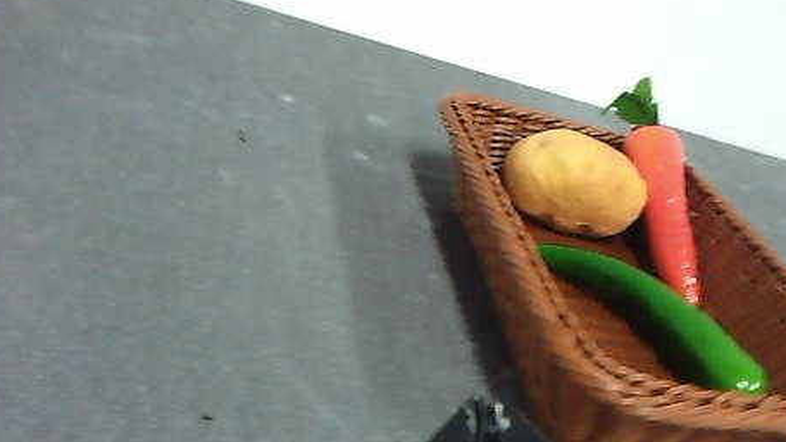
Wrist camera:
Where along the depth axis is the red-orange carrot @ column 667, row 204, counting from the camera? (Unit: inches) 19.6 in
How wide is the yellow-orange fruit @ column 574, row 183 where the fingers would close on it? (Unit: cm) 6.1 cm
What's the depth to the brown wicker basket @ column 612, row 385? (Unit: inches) 11.3 in
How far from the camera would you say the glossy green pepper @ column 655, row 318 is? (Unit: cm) 40.9 cm
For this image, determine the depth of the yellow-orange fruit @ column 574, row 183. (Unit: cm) 47.2 cm
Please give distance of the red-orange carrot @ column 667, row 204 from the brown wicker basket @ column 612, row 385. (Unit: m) 0.238 m
